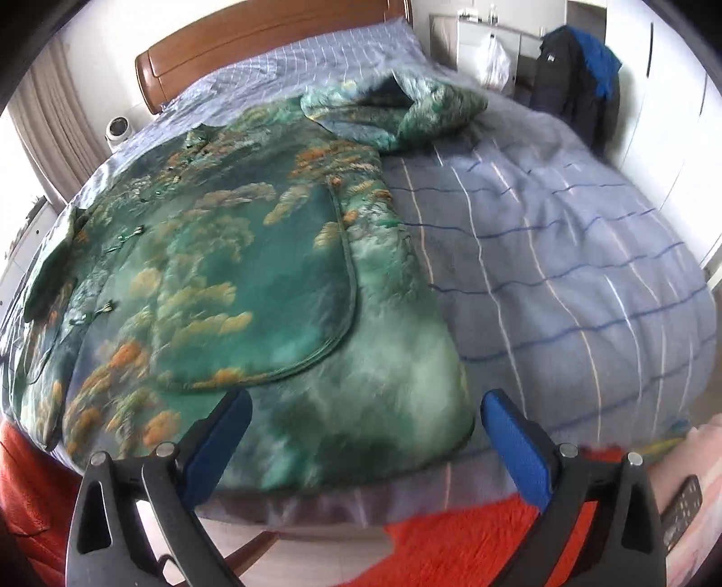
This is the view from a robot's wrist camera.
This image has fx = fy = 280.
Please identify which of pixel (339, 124) and pixel (182, 333) is nearest the camera.
A: pixel (182, 333) B: pixel (339, 124)
-> A
Measure how far pixel (442, 100) and pixel (339, 124) are from each other.
A: 25.8 cm B: 13.1 cm C: 3.3 cm D: 6.6 cm
-> B
Guess how far pixel (401, 336) is from the lens.
A: 8.5 cm B: 12.1 cm
-> B
Along the viewing direction, how far away is pixel (511, 251)?
A: 13.7 cm B: 19.2 cm C: 26.9 cm D: 37.7 cm
-> B
Which one is more distant from the lens: pixel (442, 100) or pixel (268, 402)?
A: pixel (442, 100) B: pixel (268, 402)
-> A
I need to know: is pixel (221, 409) over 19 cm from the camera?
A: No B: Yes
-> A
what is distance between pixel (182, 333) and pixel (511, 251)
A: 70.0 cm B: 48.8 cm C: 23.7 cm D: 34.0 cm
-> C
